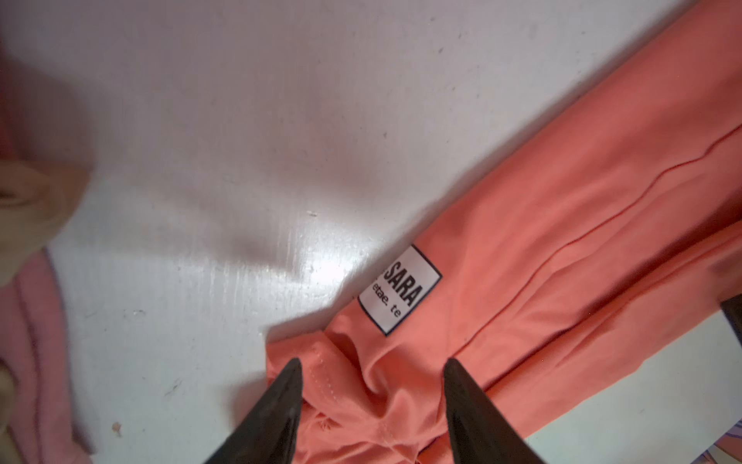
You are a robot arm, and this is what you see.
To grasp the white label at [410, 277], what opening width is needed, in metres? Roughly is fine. 0.02 metres
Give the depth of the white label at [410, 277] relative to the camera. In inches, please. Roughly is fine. 5 inches
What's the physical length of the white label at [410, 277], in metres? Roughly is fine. 0.04 metres
